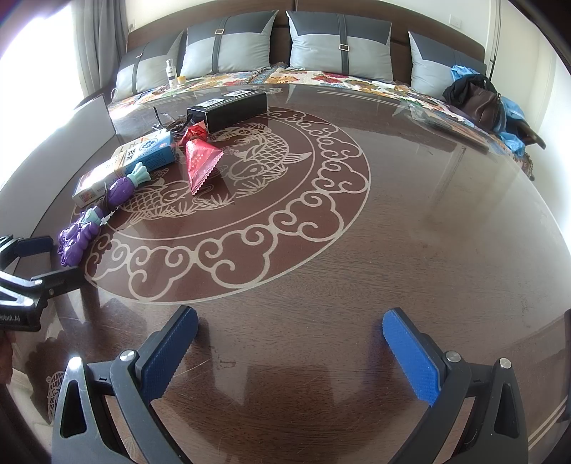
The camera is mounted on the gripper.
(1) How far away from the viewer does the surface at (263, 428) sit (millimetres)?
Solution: About 79mm.
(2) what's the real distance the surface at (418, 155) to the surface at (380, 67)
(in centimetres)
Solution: About 101.8cm.
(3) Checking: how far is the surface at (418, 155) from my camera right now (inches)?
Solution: About 8.9in.
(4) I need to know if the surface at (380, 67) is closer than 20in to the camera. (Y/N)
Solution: N.
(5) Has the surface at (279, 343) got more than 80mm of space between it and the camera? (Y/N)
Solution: Y.
